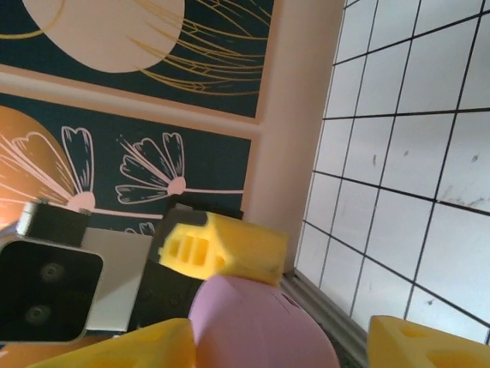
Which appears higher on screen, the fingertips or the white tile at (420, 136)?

the white tile at (420, 136)

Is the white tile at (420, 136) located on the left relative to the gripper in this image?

no

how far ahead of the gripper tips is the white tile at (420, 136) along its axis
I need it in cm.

34.3cm

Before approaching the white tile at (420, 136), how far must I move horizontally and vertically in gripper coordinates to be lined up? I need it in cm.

17.7cm to the right and 3.3cm down

